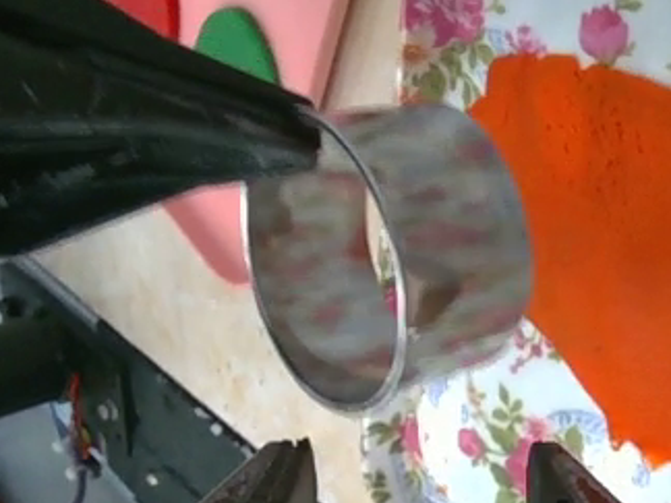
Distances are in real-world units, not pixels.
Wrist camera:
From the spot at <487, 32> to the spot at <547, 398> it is 116 mm.
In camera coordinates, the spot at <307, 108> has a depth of 201 mm.
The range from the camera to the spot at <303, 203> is 220 mm.
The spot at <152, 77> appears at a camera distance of 185 mm.
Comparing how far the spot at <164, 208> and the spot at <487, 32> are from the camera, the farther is the spot at <164, 208>.
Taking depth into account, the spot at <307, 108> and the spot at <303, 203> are 27 mm apart.
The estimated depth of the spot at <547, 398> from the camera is 283 mm.
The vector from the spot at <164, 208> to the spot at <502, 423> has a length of 214 mm.
